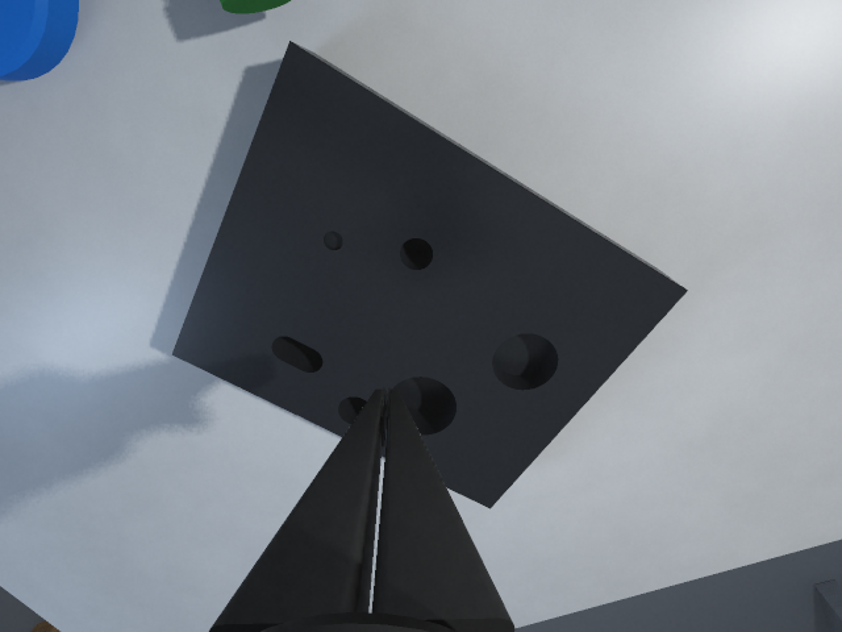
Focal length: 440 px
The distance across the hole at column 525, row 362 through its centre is 34 mm.
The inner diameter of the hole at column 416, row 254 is 16 mm.
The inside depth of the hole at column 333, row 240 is 4 mm.
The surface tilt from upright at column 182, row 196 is 90°.
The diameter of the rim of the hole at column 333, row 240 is 9 mm.
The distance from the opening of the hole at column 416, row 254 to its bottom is 23 mm.
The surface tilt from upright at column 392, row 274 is 90°.
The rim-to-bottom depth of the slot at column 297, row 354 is 18 mm.
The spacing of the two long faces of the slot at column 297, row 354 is 15 mm.
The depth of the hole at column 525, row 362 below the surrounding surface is 15 mm.
